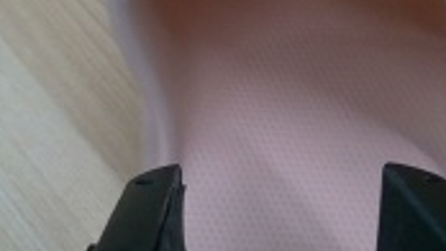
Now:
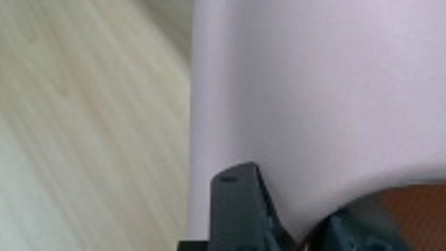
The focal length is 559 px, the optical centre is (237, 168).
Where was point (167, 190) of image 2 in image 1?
out of view
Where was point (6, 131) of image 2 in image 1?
out of view
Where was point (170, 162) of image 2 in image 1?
out of view
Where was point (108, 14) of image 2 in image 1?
out of view
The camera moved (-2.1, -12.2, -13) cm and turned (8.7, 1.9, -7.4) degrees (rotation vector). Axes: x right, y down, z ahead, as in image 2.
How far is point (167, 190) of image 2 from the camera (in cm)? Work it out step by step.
In image 1: out of view, so can't triangulate
Depth ~ 34.8 cm
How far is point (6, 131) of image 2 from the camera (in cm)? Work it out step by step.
In image 1: out of view, so can't triangulate
Depth ~ 36.3 cm
